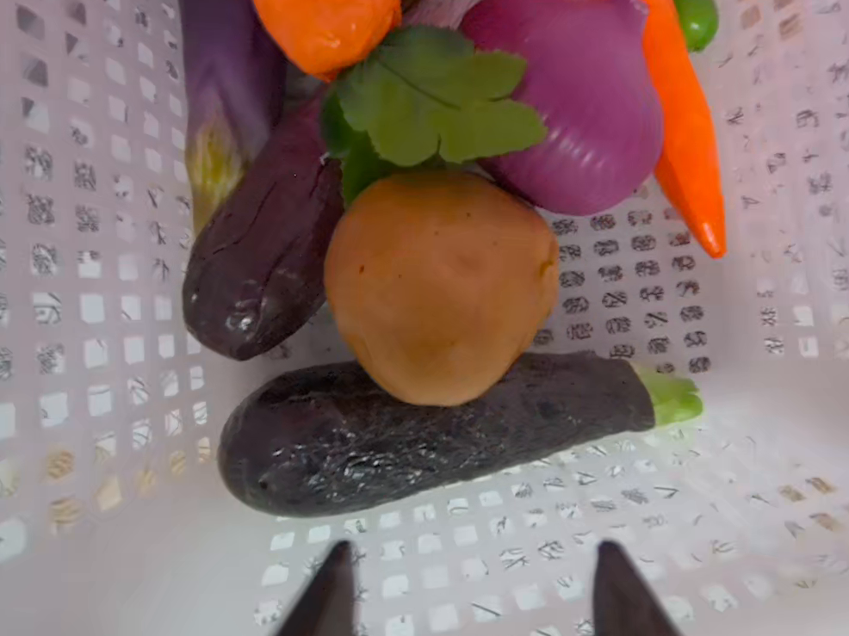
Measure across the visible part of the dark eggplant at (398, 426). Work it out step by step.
Physical size: about 14.5 cm
Endpoints: (219, 462), (658, 374)
Size in the image = sqrt((658 - 219)^2 + (462 - 374)^2) = 448 px
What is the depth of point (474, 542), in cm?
16.0
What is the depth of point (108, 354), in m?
0.147
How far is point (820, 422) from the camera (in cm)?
19.0
